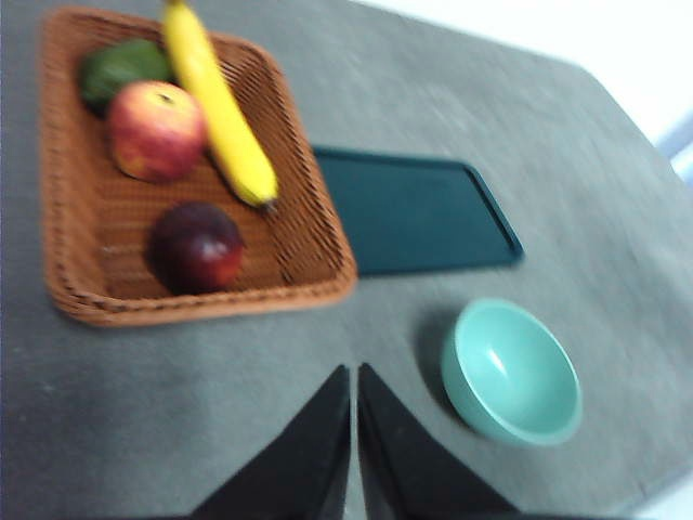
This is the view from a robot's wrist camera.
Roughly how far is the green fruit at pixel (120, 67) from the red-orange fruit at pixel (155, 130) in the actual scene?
~76 mm
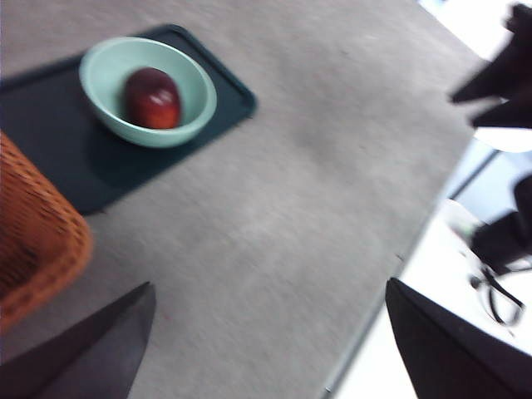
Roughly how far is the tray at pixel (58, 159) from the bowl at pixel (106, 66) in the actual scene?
~103 mm
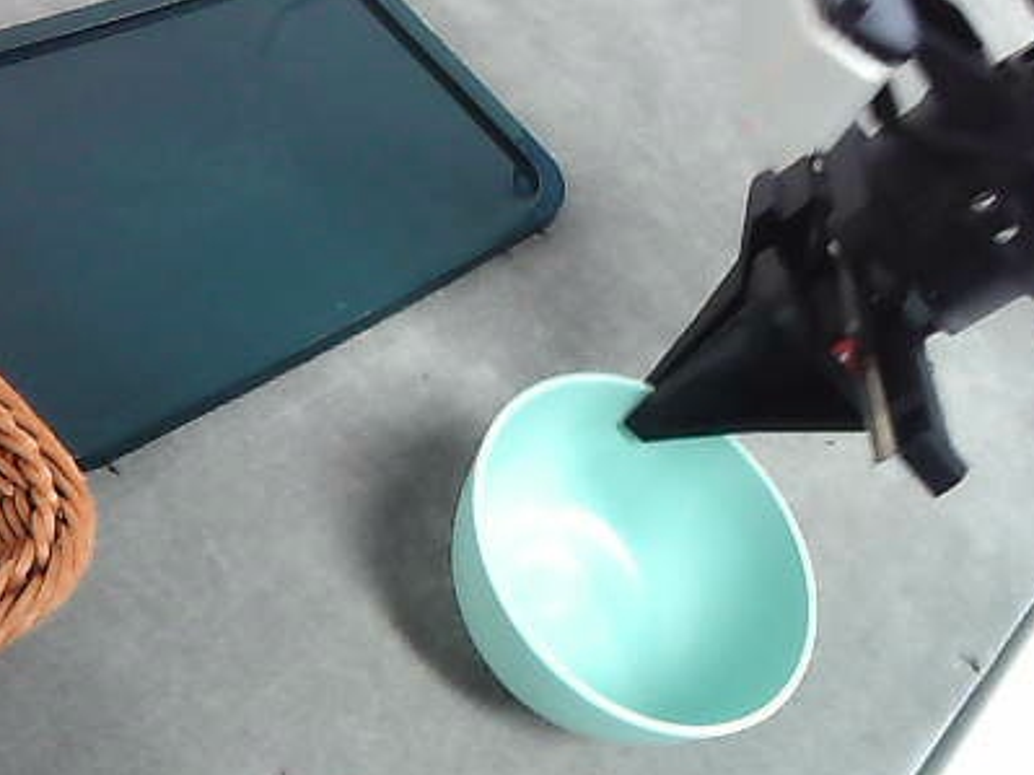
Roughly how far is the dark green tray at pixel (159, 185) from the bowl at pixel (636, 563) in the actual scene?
~219 mm
